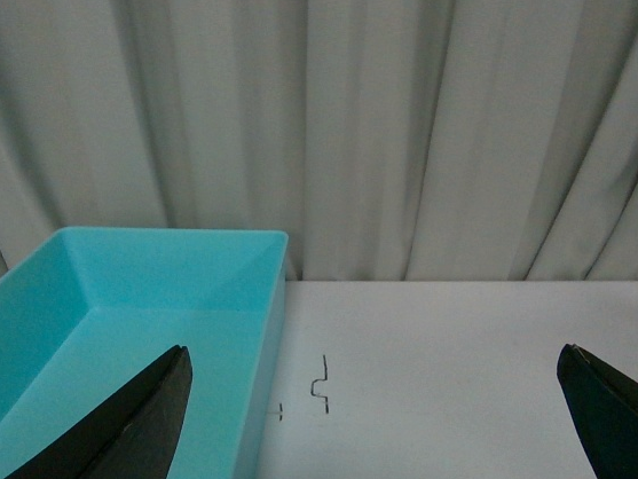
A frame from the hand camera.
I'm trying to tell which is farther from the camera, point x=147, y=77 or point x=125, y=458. Point x=147, y=77.
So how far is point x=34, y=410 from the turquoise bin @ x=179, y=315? 15.8 centimetres.
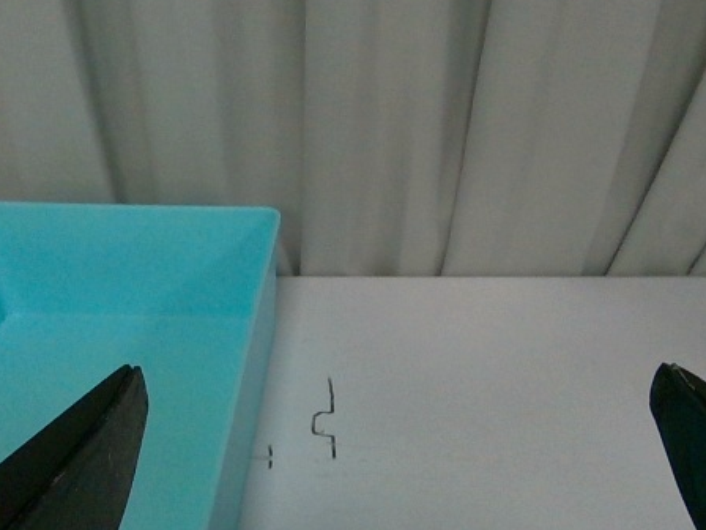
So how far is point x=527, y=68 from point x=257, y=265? 24.6 centimetres.
